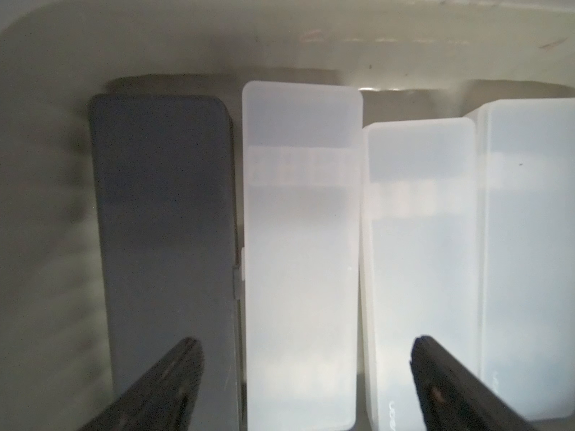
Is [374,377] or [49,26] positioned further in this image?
[374,377]

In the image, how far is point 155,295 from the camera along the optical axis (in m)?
0.139

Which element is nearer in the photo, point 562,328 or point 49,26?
point 49,26

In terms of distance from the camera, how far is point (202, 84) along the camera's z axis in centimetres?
15.0

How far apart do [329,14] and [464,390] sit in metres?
0.136

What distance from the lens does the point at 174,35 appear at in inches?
4.52

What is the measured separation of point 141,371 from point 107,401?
0.191 feet

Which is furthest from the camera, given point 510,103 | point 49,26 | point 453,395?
point 510,103

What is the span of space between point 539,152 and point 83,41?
9.89 inches

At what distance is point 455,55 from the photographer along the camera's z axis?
0.427 feet

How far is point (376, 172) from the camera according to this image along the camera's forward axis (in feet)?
0.480

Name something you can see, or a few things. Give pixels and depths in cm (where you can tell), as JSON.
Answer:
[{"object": "olive-beige storage box", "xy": [30, 111]}, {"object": "dark grey pencil case", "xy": [165, 204], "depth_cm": 13.5}]

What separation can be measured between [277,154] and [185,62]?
0.219 ft

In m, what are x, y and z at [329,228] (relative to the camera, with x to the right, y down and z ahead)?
(0.026, 0.008, 0.150)

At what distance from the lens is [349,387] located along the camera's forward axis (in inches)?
6.31

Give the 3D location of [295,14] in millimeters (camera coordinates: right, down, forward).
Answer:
(4, -81, 103)

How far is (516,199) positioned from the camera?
14.3 cm

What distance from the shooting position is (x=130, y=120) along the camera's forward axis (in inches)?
5.22
